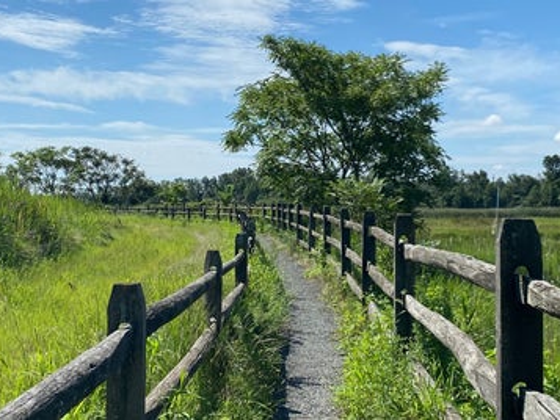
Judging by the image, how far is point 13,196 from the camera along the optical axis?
42.5ft

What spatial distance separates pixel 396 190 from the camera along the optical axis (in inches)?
1007

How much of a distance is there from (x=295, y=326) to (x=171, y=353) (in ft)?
12.3

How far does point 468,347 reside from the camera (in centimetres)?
417

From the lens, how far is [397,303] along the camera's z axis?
21.3 feet

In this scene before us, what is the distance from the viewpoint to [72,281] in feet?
29.9

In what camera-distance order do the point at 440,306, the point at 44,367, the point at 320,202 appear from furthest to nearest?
1. the point at 320,202
2. the point at 440,306
3. the point at 44,367

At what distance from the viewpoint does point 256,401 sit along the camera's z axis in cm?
527

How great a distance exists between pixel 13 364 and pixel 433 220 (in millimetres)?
66602

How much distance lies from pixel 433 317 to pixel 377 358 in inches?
30.9

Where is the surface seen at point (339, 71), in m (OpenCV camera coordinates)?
(2.36, -5.48, 28.34)

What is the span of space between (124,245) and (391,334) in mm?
9456

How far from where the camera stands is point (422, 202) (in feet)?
91.0

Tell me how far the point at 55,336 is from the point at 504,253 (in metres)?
3.50

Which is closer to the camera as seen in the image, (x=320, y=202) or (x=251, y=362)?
(x=251, y=362)

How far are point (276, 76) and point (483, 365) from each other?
25633 millimetres

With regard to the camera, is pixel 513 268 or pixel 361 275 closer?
pixel 513 268

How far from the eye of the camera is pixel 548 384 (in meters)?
4.44

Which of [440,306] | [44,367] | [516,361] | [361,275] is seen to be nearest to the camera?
[516,361]

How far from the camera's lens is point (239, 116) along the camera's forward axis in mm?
29013

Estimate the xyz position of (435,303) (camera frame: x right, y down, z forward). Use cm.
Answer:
(139, 83, 638)

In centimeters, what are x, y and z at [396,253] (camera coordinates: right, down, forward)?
(109, 40, 674)

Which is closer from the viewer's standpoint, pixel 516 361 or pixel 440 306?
pixel 516 361
